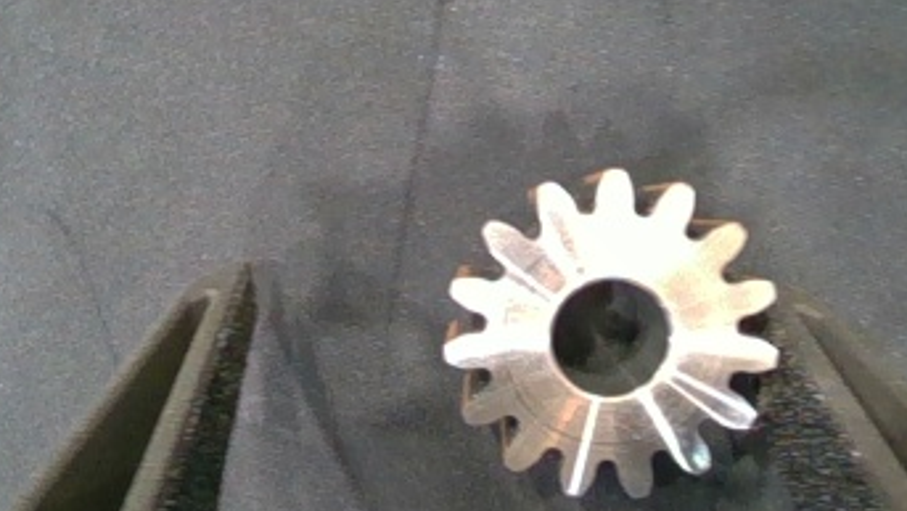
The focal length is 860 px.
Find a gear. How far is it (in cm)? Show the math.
Location: (598, 350)
Endpoints: (450, 333), (747, 333)
Span in pixels = 747 - 450 = 297 px
Physical span ≈ 4.2 cm
Depth = focal length × physical span / span in pixels = 860 × 4.2 / 297 = 12.2 cm
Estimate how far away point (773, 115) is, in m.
0.13
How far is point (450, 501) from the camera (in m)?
0.14
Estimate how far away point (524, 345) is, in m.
0.11
